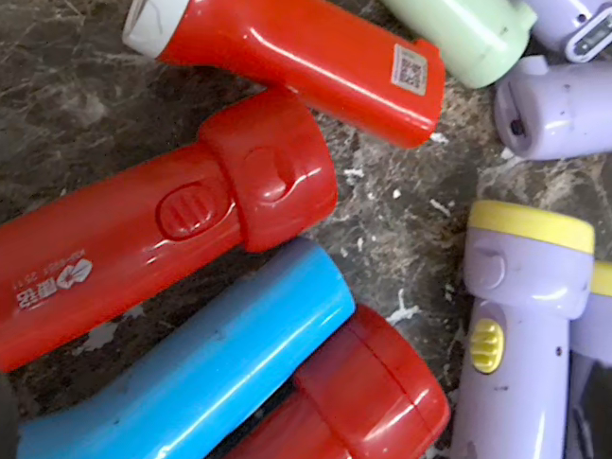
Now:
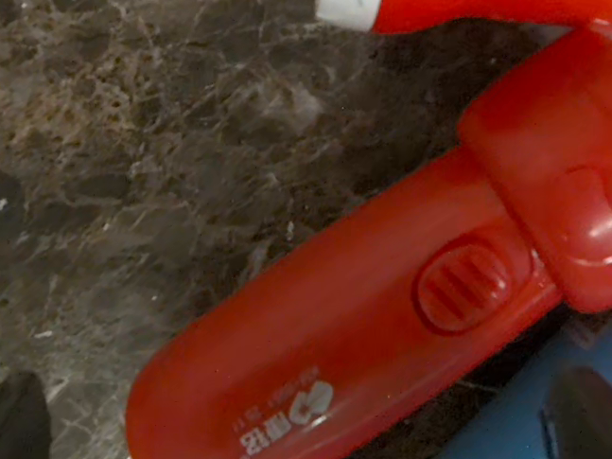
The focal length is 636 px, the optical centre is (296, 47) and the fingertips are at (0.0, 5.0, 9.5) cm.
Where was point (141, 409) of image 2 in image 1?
out of view
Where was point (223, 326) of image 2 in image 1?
[14, 229]
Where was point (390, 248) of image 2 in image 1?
[146, 188]
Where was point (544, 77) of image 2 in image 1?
[253, 106]
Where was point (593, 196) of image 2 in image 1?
[269, 163]
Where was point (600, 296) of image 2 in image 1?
[262, 236]
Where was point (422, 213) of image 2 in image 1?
[171, 169]
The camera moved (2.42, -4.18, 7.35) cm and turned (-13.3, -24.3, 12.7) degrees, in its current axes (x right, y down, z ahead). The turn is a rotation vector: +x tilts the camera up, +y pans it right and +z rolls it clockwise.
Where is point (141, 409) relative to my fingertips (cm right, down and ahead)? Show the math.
Same point in image 1: out of view, so can't triangulate
Depth ≈ 12.8 cm
Right of the camera ≈ -3.1 cm
Down from the camera ≈ 6.8 cm
Offset = (right, down, depth) − fingertips = (-3.1, 6.8, 12.8) − (0.0, 5.0, 9.5) = (-3.1, 1.8, 3.3) cm
Between the fingers? no
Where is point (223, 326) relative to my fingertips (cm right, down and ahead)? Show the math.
Same point in image 1: (14, 229)
Lens distortion: small
Corrected for the turn = (14, 229) rotated by (13.3, 24.3, -12.7) degrees = (330, 90)
Parallax in y = 90 − 326 = -236 px
Pixels from centre = 90 − 47 = 43 px
Depth = (focal length × move down − pixels from centre × move ahead) ÷ parallax = (636 × (-4.18) − 43 × 7.35) ÷ (-236) = (-2658.48 − 316.05) ÷ (-236) = -2974.53 ÷ (-236) = 12.6 cm
Right of the camera ≈ -1.4 cm
Down from the camera ≈ 5.2 cm
Offset = (right, down, depth) − fingertips = (-1.4, 5.2, 12.6) − (0.0, 5.0, 9.5) = (-1.4, 0.2, 3.1) cm
Between the fingers? no
